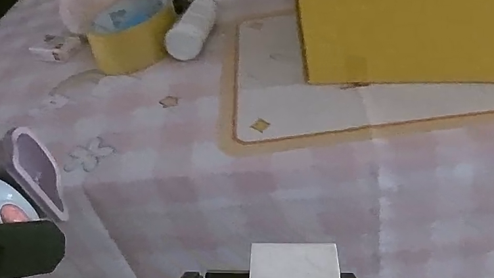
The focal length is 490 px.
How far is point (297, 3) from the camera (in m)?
0.320
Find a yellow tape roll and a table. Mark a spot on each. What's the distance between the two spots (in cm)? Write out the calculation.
Yellow tape roll: pixel (130, 33), depth ≈ 40.2 cm
Table: pixel (415, 190), depth ≈ 31.2 cm
Difference across the image ≈ 25.0 cm
Depth difference = 40.2 - 31.2 = 9.0 cm
Total distance = √(difference across the image² + depth difference²) = √(25.0² + 9.0²) = 26.6 cm
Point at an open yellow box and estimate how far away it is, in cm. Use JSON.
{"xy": [454, 6], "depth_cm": 29.9}
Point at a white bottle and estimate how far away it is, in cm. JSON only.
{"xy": [192, 26], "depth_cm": 40.8}
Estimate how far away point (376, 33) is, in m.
0.326
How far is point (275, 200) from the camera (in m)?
0.320
